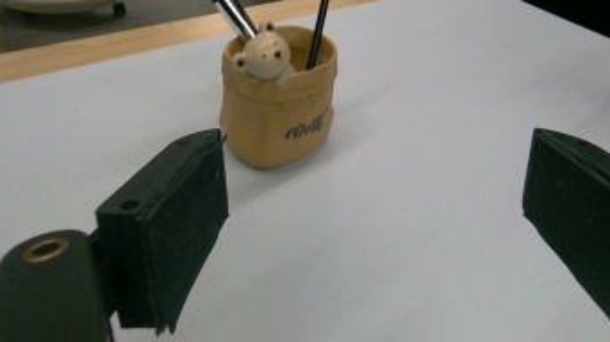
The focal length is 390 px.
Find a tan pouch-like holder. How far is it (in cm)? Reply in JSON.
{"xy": [280, 97], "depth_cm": 24.3}
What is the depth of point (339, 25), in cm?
47.7
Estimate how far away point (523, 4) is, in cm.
60.5
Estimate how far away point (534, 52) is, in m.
0.475
